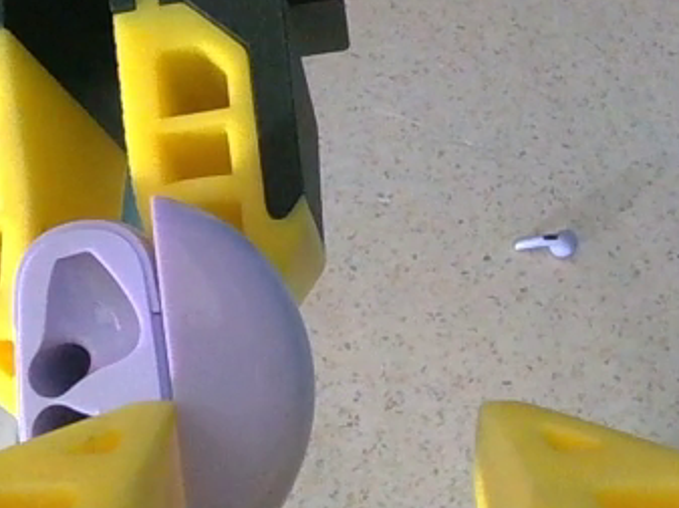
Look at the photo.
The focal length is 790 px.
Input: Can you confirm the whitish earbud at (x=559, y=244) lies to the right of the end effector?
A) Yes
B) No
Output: A
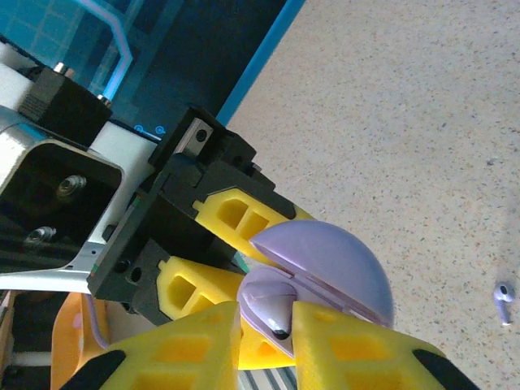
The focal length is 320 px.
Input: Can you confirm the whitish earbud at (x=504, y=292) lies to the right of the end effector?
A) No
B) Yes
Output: B
